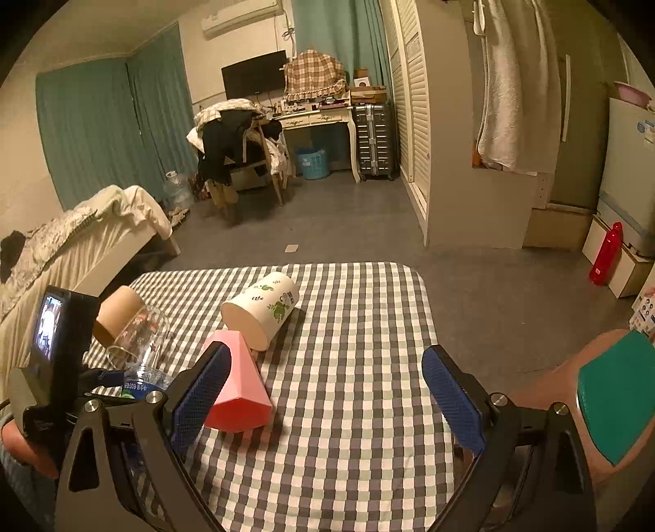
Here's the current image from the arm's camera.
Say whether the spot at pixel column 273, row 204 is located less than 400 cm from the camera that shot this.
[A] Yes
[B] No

A

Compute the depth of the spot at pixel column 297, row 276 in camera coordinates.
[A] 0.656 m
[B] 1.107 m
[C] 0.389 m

C

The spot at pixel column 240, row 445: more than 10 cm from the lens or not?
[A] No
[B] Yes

B

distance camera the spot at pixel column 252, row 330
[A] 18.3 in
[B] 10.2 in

B

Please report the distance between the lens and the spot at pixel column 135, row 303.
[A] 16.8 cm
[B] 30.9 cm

B

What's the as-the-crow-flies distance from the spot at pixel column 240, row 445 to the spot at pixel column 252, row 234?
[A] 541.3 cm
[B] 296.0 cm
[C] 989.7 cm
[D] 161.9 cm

D

